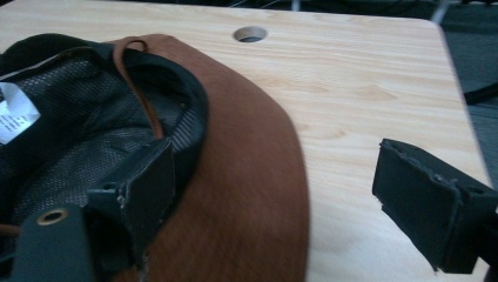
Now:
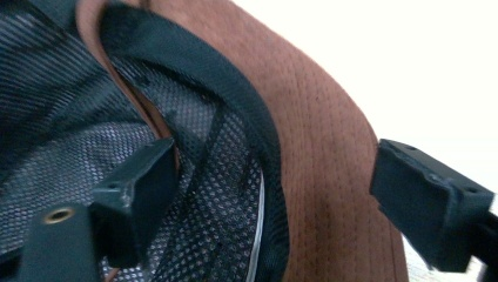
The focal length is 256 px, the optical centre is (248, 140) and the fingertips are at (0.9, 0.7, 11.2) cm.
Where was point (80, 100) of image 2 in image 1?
[105, 112]
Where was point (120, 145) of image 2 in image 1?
[128, 142]
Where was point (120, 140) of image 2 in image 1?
[128, 139]
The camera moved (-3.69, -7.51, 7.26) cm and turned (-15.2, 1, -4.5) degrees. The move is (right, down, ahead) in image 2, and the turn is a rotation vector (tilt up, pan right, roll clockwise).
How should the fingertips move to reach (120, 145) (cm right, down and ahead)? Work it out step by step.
In image 1: (128, 142)
Lens distortion: small
Corrected for the turn = (128, 142) rotated by (15.2, -1, 4.5) degrees = (121, 62)
Shift in y = 62 - 145 = -83 px
Pixels from centre = 62 - 140 = -78 px
Depth = (focal length · move down - pixels from centre · move ahead) / shift = (256 · (-7.51) - (-78) · 7.26) / (-83) = (-1922.56 - (-566.28)) / (-83) = -1356.28 / (-83) = 16.3 cm
Right of the camera = (x - centre x) · depth / focal length = (120 - 248) · 16.3 / 256 = -8.2 cm
Down from the camera = (y - centre y) · depth / focal length = (145 - 140) · 16.3 / 256 = 0.3 cm
Offset = (right, down, depth) - fingertips = (-8.2, 0.3, 16.3) - (0.9, 0.7, 11.2) = (-9.1, -0.4, 5.1) cm
Is that point where the fingertips would close? no
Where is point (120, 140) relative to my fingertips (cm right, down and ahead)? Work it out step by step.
In image 1: (128, 139)
Lens distortion: small
Corrected for the turn = (128, 139) rotated by (15.2, -1, 4.5) degrees = (120, 59)
Shift in y = 59 - 140 = -81 px
Pixels from centre = 59 - 140 = -81 px
Depth = (focal length · move down - pixels from centre · move ahead) / shift = (256 · (-7.51) - (-81) · 7.26) / (-81) = (-1922.56 - (-588.06)) / (-81) = -1334.5 / (-81) = 16.5 cm
Right of the camera = (x - centre x) · depth / focal length = (120 - 248) · 16.5 / 256 = -8.2 cm
Down from the camera = (y - centre y) · depth / focal length = (140 - 140) · 16.5 / 256 = 0.0 cm
Offset = (right, down, depth) - fingertips = (-8.2, 0.0, 16.5) - (0.9, 0.7, 11.2) = (-9.1, -0.7, 5.3) cm
Is that point where the fingertips would close? no
